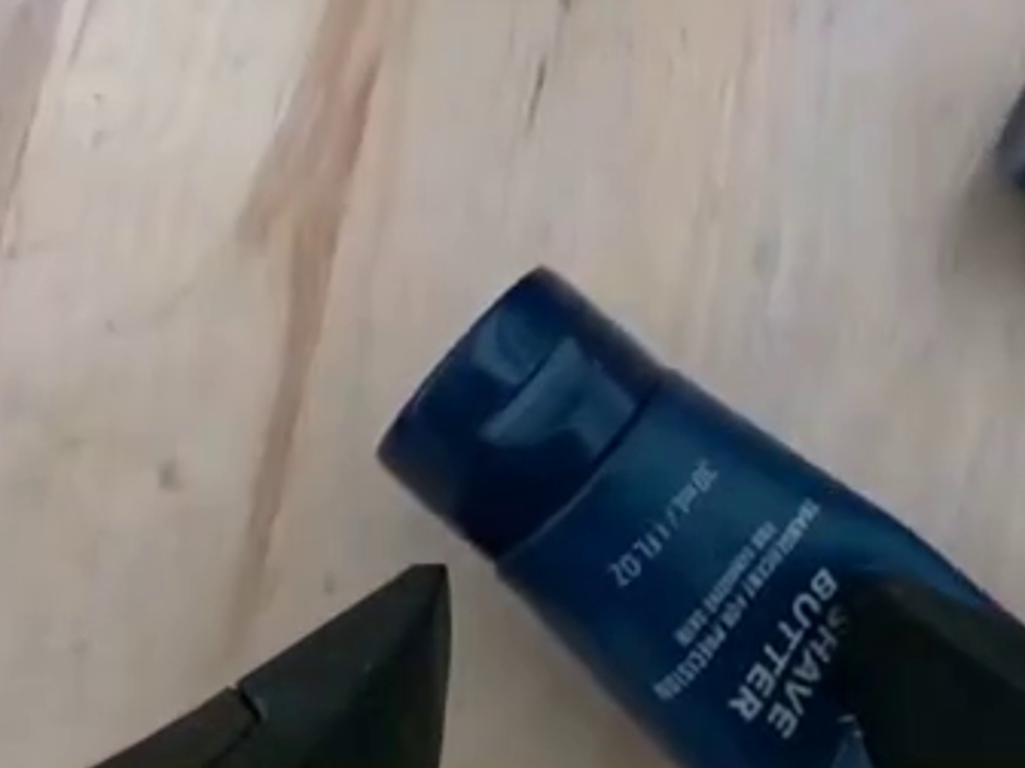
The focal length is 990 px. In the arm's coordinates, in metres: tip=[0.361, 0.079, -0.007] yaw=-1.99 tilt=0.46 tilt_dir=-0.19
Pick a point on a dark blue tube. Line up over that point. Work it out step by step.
Dark blue tube: at (727, 598)
Going straight down, the gripper lands at: (643, 603)
Error right in the picture: about 0.008 m
Error up in the picture: about 0.002 m
Picture right, in the arm's axes = (cos(yaw), sin(yaw)) = (cos(-1.99), sin(-1.99)) = (-0.407, -0.913)
Picture up, in the arm's axes = (-sin(yaw), cos(yaw)) = (0.913, -0.407)
Move = error right * picture right + error up * picture up = 0.008 * (-0.407, -0.913) + 0.002 * (0.913, -0.407) = (-0.001, -0.008) m
Target = tip + move = (0.361, 0.079) + (-0.001, -0.008) = (0.360, 0.071) m
Distance to move = sqrt((-0.001)^2 + (-0.008)^2) = 0.008 m
Already lined up (within 0.02 m)? 0.008 < 0.02, so yes
